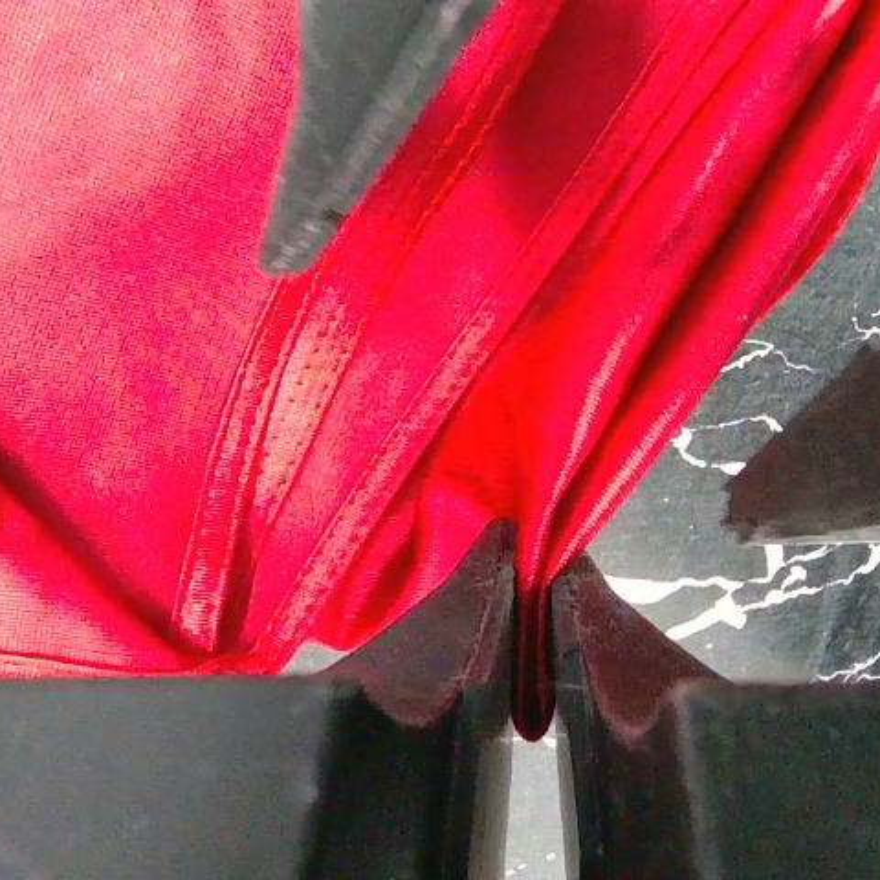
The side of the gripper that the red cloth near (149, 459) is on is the left.
